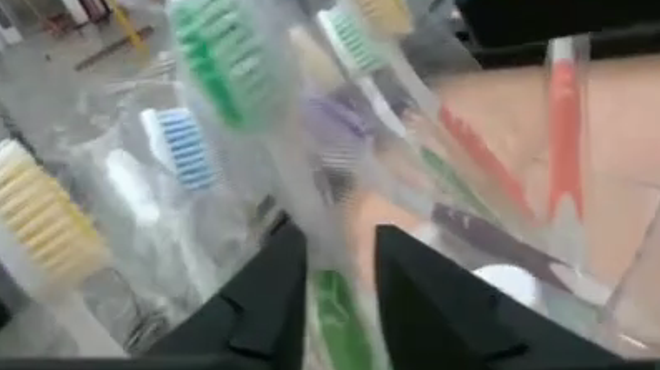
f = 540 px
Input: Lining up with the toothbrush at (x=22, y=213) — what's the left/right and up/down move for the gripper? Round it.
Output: 0.06 metres left, then 0.01 metres up
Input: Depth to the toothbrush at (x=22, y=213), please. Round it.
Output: Around 0.10 metres
